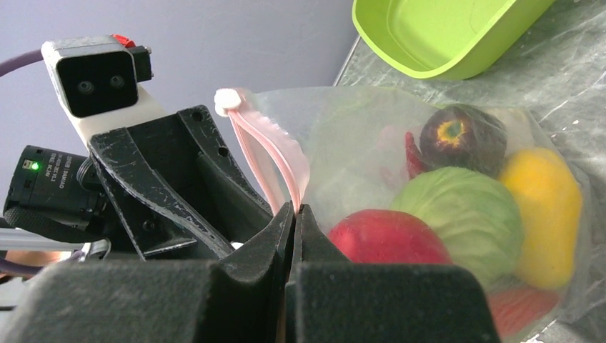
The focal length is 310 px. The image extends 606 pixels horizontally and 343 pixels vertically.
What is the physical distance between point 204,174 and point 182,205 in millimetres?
48

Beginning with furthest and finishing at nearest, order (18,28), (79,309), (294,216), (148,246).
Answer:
1. (18,28)
2. (148,246)
3. (294,216)
4. (79,309)

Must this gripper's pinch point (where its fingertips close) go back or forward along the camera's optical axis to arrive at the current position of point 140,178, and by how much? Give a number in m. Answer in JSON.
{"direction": "forward", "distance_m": 0.024}

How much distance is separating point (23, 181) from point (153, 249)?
0.12m

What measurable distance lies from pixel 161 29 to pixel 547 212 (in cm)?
60.0

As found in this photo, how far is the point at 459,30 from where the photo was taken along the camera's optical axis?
42.4cm

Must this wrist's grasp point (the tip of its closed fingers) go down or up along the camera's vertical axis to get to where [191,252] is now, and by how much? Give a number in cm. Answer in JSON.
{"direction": "down", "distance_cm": 2.7}

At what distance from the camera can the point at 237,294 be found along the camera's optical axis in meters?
0.04

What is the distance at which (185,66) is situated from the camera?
0.58 m

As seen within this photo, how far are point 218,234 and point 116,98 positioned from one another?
0.12 meters

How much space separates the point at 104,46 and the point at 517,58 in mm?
410

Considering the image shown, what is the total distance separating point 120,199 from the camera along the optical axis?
18.2 centimetres

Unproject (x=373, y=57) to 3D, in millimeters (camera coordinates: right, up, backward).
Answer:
(119, 207, -570)

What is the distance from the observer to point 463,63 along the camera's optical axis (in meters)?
0.34

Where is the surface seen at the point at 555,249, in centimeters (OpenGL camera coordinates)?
(19.1, -6.2, -23.7)

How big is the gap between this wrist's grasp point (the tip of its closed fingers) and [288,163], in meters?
0.02

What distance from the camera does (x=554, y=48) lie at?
328 mm

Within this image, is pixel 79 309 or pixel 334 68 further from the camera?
pixel 334 68

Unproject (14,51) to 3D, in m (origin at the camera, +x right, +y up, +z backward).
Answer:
(-0.461, 0.185, -0.482)

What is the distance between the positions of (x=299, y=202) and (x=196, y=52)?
533mm

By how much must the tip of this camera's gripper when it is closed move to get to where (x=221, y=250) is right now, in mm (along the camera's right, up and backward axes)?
(-37, -20, -1)

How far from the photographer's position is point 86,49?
18.2 cm

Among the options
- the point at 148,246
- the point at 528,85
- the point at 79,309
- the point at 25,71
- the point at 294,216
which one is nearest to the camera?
the point at 79,309

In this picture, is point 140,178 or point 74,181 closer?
point 140,178

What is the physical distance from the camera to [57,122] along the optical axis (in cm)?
55.8

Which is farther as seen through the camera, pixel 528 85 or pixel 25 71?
pixel 25 71

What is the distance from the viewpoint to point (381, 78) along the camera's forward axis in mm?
540
